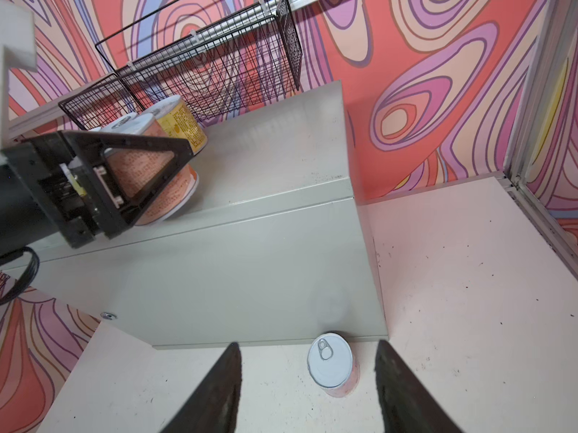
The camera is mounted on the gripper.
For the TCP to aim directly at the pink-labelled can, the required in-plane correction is 5 cm to the right and 28 cm down.
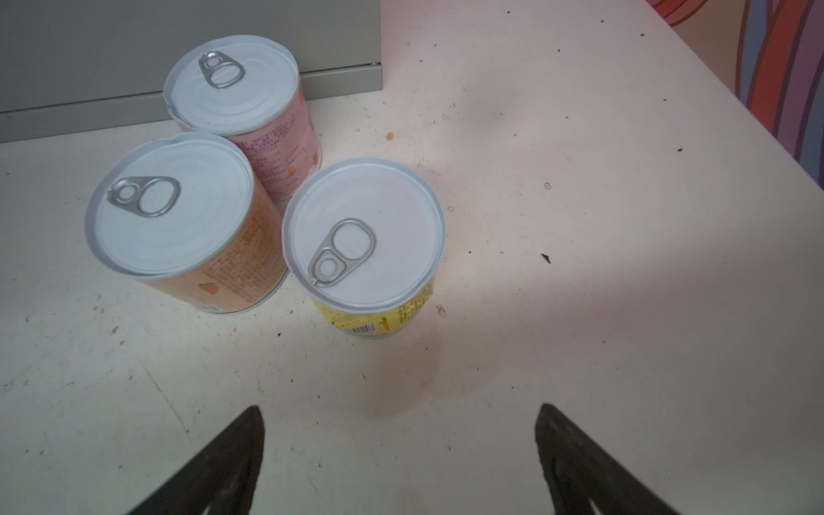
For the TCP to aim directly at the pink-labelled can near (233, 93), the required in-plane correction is 9 cm to the left and 9 cm up.
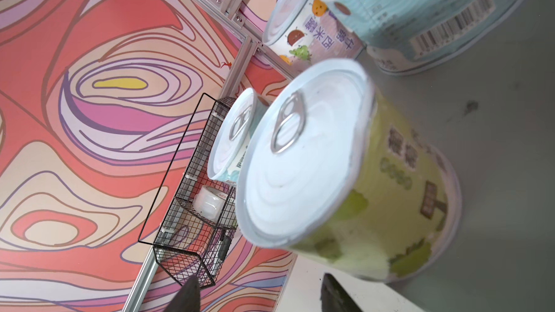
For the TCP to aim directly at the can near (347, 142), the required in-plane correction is 3 cm to the right and 7 cm up.
